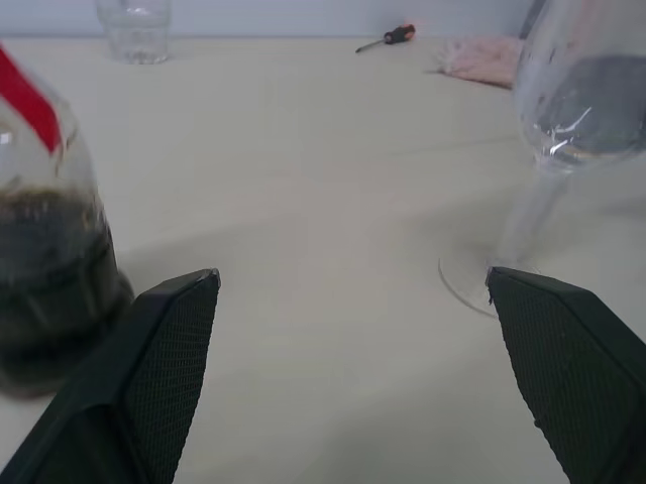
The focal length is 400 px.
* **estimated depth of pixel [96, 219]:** 6 inches.
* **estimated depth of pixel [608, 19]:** 5 inches.
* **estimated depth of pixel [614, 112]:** 6 inches.
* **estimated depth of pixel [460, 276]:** 10 inches.
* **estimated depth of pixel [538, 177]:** 8 inches.
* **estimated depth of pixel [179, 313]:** 3 inches.
